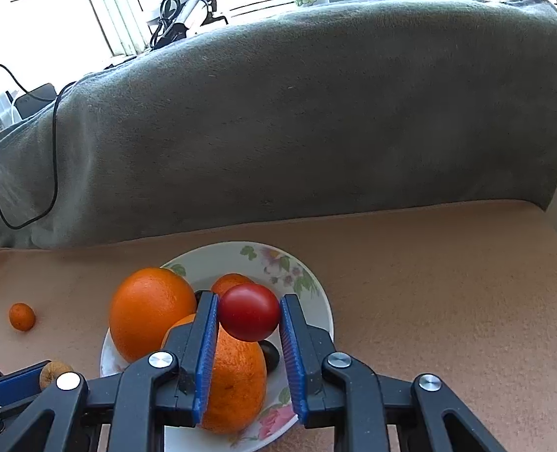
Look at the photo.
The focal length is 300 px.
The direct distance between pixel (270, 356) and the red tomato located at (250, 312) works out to 9.6 centimeters.
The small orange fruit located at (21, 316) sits 25.7 centimeters from the camera.
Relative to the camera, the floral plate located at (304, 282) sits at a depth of 21.2 centimeters.
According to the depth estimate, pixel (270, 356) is 18.9 centimeters from the camera.
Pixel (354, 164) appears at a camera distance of 23.3 centimeters.
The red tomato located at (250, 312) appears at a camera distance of 11.1 centimeters.
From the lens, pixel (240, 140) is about 22.5 centimeters away.
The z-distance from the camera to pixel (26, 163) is 24.9 centimeters.
